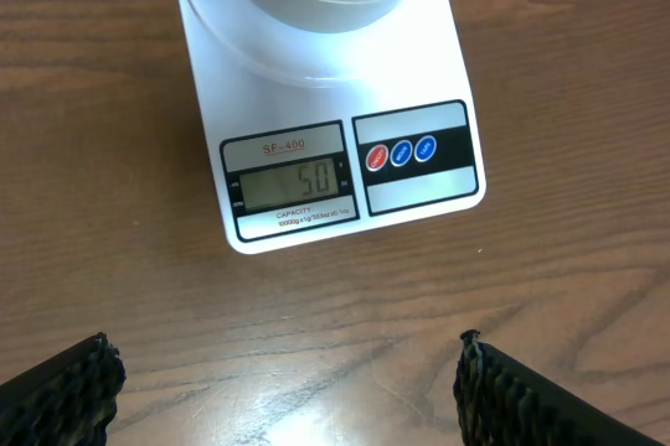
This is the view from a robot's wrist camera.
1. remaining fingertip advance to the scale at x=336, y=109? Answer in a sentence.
In the pointing direction, the distance still to close between the jaws and the scale is 153 millimetres.
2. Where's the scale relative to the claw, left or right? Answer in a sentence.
To reach the scale, the hand has to go right.
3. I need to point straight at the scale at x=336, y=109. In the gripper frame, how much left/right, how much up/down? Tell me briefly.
The gripper should go 25 millimetres right and 32 millimetres up.
